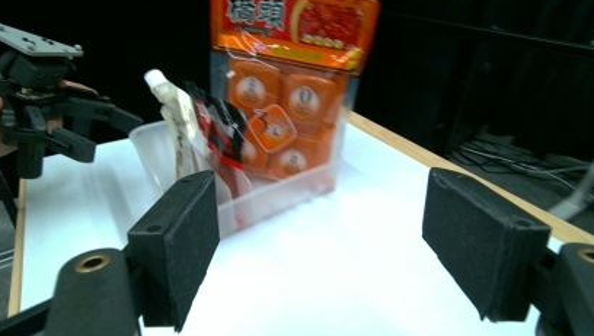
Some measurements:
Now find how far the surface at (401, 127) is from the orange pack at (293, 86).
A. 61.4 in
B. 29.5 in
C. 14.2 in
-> A.
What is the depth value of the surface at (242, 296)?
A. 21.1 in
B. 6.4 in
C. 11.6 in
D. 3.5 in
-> C.
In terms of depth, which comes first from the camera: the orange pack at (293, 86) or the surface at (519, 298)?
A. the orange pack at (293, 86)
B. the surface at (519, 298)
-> B.
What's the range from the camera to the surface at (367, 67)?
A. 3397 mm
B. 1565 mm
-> B.
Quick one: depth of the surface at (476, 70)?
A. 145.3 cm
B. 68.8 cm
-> A.
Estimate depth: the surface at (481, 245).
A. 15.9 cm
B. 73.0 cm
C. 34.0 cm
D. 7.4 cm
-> D.
